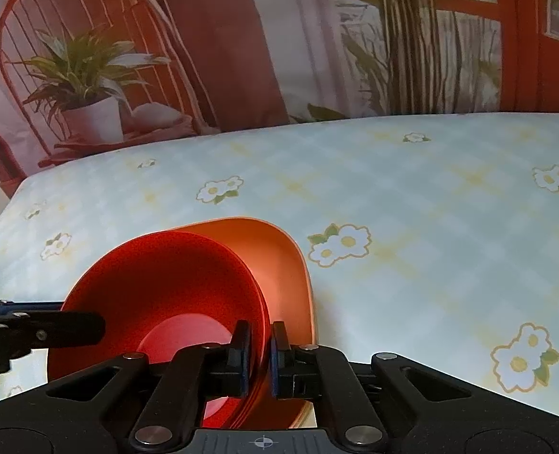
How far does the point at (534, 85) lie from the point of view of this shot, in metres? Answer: 0.318 metres
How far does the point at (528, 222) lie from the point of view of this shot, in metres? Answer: 0.215 metres
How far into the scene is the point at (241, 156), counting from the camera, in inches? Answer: 14.2 inches
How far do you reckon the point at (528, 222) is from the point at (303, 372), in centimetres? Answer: 22.0 centimetres
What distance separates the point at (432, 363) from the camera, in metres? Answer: 0.171 metres
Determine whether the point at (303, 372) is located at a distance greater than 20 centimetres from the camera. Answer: No
